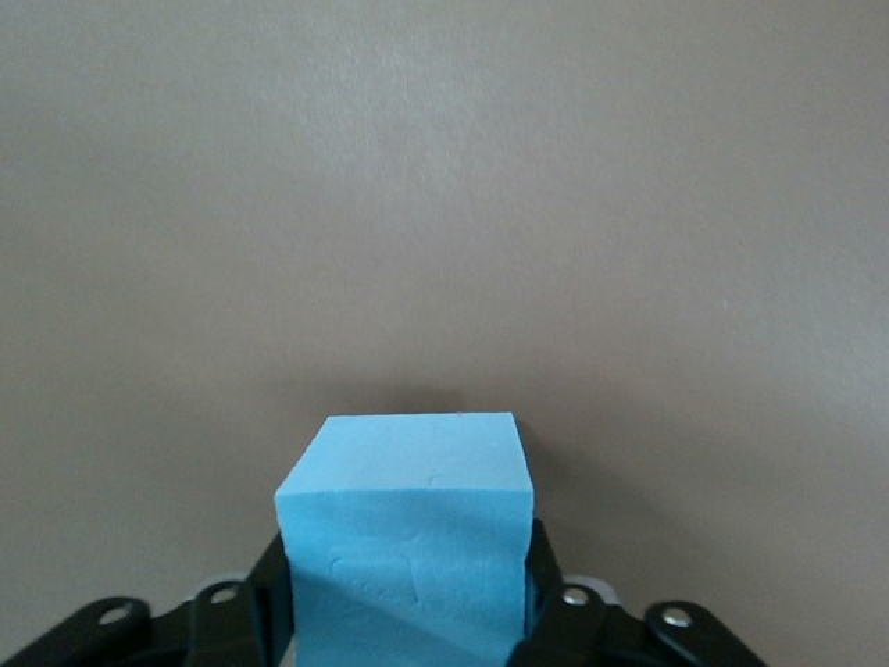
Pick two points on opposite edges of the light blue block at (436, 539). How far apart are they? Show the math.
Physical size: about 6.0 cm
Edge pixels: (284, 539), (529, 539)
Size in pixels = 529 - 284 = 245 px
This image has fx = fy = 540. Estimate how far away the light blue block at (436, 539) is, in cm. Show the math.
Distance = focal length * physical size / size in pixels = 540 * 6.0 / 245 = 13.2 cm
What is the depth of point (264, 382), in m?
0.204
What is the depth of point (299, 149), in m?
0.191
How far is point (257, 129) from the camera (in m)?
0.191
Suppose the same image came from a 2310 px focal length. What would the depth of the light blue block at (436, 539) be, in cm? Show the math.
Distance = focal length * physical size / size in pixels = 2310 * 6.0 / 245 = 56.6 cm
